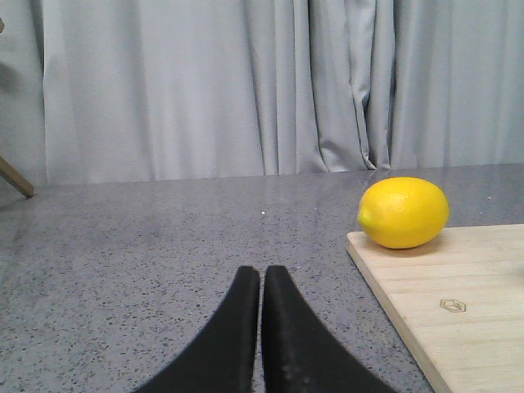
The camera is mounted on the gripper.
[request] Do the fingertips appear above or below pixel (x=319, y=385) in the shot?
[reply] above
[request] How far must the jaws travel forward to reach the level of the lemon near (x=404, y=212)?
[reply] 211 millimetres
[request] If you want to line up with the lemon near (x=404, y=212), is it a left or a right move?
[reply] right
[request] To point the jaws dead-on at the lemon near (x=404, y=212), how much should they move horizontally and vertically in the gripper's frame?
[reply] 123 millimetres right / 73 millimetres down
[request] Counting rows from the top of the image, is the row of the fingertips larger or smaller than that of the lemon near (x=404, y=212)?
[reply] larger
